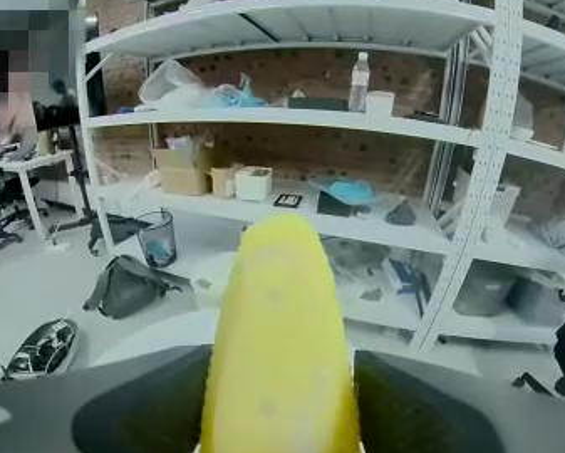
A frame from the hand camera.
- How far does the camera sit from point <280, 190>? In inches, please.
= 50.5
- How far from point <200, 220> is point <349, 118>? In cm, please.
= 142.2
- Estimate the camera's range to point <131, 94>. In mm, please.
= 1710
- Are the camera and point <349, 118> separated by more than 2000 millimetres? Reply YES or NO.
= NO
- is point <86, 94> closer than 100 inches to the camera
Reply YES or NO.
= YES
